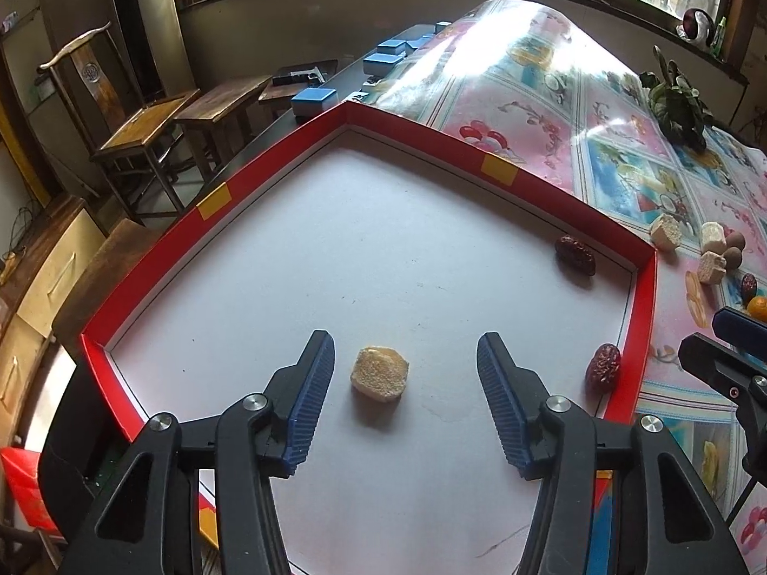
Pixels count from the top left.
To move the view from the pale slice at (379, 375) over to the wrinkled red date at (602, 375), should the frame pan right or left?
right

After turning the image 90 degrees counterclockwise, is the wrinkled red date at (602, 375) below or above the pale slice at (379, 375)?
above

